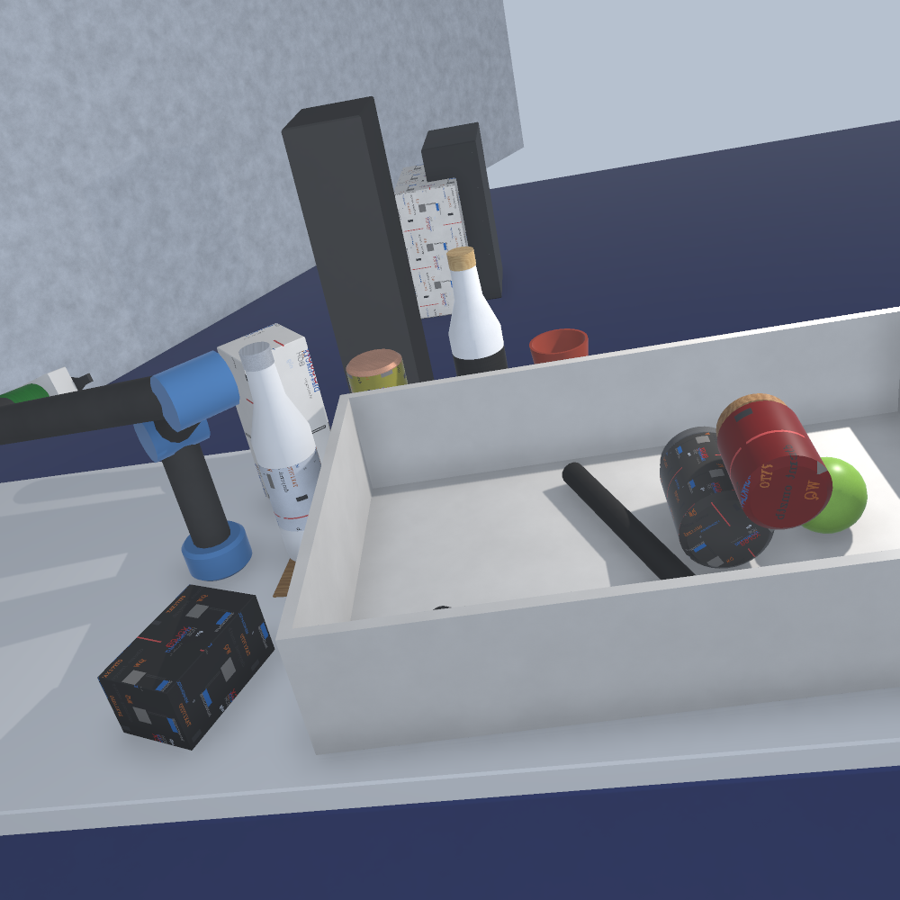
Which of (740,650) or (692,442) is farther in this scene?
(692,442)

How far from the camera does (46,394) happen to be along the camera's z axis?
1.154 m

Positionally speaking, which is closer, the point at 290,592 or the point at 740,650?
the point at 740,650

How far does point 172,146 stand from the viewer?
12.797ft

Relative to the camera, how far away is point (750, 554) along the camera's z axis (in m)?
0.856

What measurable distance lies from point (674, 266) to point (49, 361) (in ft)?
7.877

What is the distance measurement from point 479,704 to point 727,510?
0.900 ft

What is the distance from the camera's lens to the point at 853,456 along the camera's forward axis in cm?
98.5

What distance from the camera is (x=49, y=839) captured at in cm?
185.4

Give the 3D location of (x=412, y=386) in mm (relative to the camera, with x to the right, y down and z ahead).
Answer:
(-40, -68, 1045)

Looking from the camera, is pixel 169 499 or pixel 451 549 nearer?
pixel 451 549

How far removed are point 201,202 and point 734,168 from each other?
8.387 ft

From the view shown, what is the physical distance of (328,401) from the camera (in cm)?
331.0

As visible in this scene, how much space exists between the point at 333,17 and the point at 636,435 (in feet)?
13.251

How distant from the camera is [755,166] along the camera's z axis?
4737 millimetres

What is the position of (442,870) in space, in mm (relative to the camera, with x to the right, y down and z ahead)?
(-13, 707, 1635)

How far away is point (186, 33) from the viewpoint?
152.52 inches
